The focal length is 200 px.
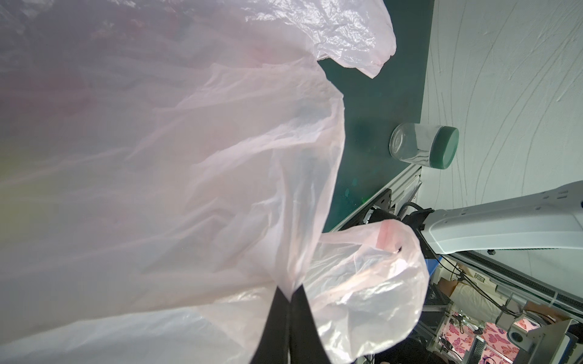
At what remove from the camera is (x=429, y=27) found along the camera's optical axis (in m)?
0.462

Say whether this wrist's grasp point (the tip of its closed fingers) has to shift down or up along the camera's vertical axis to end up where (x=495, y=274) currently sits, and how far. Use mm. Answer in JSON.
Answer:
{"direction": "down", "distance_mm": 209}

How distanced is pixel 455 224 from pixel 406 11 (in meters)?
0.373

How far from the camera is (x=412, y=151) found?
439 millimetres

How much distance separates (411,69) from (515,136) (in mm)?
279

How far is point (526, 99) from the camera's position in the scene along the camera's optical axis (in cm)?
43.3

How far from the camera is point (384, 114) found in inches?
16.95

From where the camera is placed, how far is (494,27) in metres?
0.428

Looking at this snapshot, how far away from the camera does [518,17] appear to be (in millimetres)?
401

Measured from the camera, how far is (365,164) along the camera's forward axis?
0.431 m

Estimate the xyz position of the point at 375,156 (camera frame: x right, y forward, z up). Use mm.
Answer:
(190, 451, 42)

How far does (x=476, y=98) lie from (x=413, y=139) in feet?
0.714

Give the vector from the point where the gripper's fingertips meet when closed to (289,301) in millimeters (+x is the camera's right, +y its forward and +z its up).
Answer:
(1, -14, 5)

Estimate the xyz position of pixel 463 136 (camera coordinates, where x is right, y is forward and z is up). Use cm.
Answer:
(45.9, 53.6, 10.1)

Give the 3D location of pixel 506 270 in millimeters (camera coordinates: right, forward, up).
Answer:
(610, 572, -245)

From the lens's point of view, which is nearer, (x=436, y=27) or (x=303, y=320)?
(x=303, y=320)

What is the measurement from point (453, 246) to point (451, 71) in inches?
16.07

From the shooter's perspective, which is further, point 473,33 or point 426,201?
point 426,201

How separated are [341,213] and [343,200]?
2.7cm

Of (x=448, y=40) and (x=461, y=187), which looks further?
(x=461, y=187)

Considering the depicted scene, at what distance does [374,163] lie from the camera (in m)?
0.455

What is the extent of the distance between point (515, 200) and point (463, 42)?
376mm

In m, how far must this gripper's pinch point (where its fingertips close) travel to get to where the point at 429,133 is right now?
0.448

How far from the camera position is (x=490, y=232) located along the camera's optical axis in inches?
11.45

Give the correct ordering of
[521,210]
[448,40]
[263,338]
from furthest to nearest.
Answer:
[448,40]
[521,210]
[263,338]

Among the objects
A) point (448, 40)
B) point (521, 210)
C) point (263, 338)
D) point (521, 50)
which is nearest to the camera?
point (263, 338)

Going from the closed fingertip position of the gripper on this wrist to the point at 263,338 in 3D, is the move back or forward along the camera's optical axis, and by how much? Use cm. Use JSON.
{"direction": "back", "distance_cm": 2.8}
